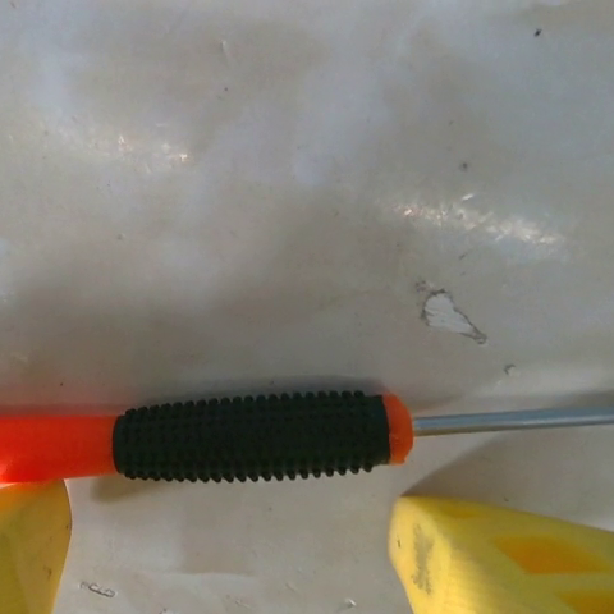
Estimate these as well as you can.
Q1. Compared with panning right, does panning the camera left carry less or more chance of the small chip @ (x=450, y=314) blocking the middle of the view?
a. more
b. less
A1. b

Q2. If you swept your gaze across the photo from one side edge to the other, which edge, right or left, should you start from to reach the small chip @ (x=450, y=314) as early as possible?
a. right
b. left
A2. a

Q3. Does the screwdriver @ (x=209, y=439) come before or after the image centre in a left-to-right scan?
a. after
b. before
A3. b

